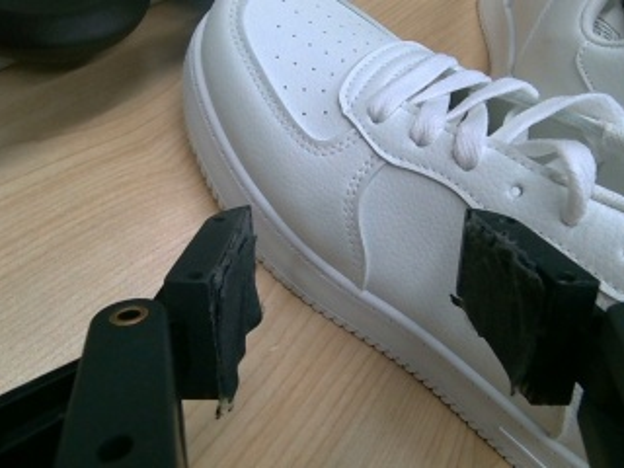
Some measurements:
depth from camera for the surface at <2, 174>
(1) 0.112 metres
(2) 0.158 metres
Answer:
2
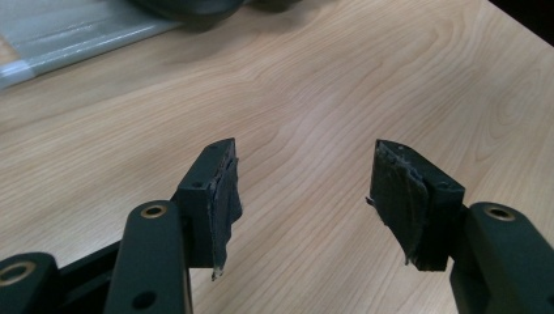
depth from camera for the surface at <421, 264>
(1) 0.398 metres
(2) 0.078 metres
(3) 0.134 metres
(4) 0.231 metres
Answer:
2
